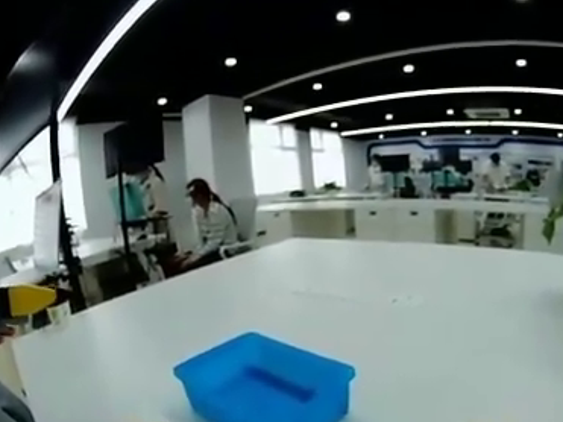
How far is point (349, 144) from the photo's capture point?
5.829m

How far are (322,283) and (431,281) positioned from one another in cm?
25.6

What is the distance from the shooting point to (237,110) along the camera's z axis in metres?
4.620

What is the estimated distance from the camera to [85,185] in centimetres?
395.5

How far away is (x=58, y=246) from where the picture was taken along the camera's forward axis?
0.731m

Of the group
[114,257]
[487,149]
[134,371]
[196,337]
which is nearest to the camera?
[134,371]

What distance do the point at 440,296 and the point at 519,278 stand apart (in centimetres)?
24.5

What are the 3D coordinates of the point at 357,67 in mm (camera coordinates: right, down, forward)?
(1023, -2128, 4238)

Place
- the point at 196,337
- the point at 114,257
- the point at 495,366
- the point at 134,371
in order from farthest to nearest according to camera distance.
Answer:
the point at 114,257, the point at 196,337, the point at 134,371, the point at 495,366

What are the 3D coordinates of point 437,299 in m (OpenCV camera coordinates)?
(0.301, 0.163, 0.546)

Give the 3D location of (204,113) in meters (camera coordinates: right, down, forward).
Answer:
(-1.095, -1.409, 4.303)

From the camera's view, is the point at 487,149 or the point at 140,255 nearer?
the point at 140,255

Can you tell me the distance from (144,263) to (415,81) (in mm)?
4584

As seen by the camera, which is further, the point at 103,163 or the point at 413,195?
the point at 413,195

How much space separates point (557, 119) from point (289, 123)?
16.030ft

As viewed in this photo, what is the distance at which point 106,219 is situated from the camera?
416.6 cm

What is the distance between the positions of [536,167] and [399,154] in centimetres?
258.8

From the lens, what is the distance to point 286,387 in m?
0.332

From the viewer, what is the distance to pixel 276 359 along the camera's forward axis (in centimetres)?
35.3

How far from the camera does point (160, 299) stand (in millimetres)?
744

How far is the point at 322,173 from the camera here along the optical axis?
5782 millimetres

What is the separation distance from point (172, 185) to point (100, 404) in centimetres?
477.6
